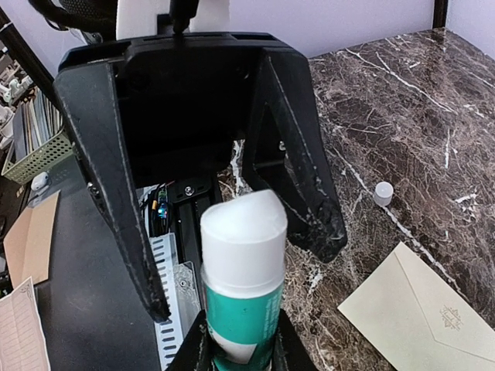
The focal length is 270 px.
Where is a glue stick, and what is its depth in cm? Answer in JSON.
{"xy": [244, 228], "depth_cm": 5.5}
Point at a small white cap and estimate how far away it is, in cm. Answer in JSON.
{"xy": [384, 189], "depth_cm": 29.1}
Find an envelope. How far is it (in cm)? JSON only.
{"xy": [423, 328], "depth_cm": 20.7}
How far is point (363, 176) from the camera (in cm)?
33.5
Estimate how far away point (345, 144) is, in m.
0.373
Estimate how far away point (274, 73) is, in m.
0.089
